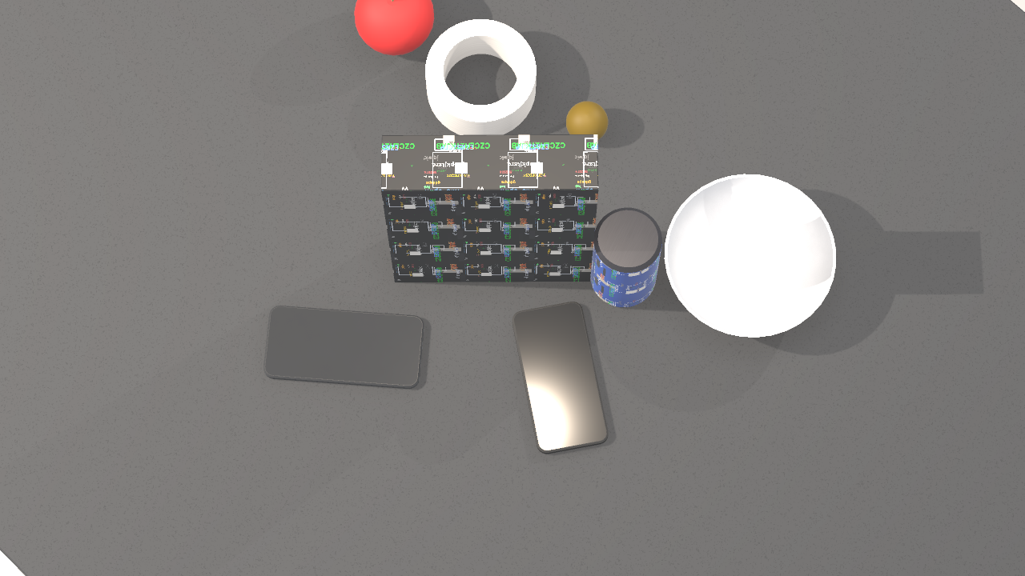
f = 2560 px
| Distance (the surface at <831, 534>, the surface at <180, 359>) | 0.66 m |
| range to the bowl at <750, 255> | 2.58 m |
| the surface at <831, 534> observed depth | 2.49 m |
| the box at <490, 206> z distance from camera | 2.35 m |
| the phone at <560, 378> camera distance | 2.53 m |
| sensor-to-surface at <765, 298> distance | 2.56 m |
